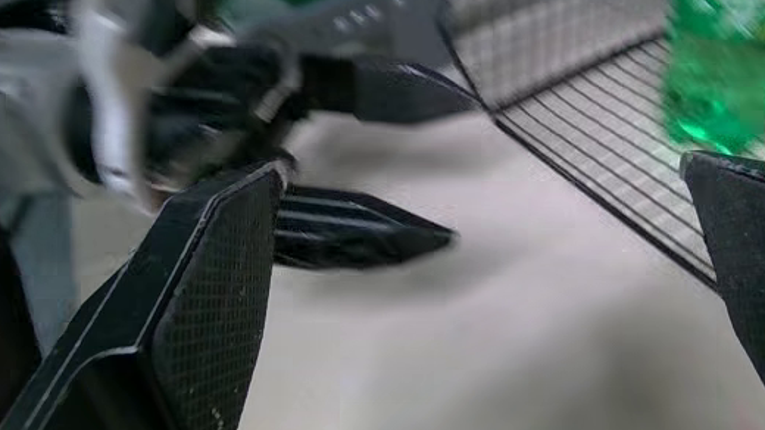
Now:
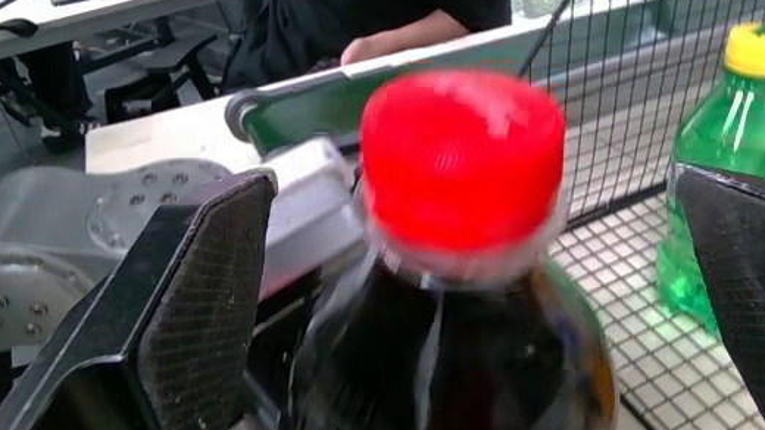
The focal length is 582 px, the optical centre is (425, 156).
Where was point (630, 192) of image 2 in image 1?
[628, 41]
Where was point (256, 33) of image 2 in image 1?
out of view
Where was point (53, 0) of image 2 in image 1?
out of view
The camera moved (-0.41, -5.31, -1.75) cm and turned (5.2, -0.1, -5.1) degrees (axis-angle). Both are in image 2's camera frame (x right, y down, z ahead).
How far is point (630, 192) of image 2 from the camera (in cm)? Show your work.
Match in image 1: (628, 41)
Lens distortion: small
With the camera's turn undone = (628, 41) rotated by (-5.2, 0.1, 5.1) degrees = (634, 113)
Shift in y = 113 - 192 = -79 px
Pixels from centre = 113 - 156 = -43 px
Depth = (focal length * move down - pixels from centre * move ahead) / shift = (582 * (-5.31) - (-43) * (-1.75)) / (-79) = (-3090.42 - 75.25) / (-79) = -3165.67 / (-79) = 40.1 cm
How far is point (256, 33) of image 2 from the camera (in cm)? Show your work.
Match in image 1: out of view, so can't triangulate
Estimated depth ~ 104.5 cm
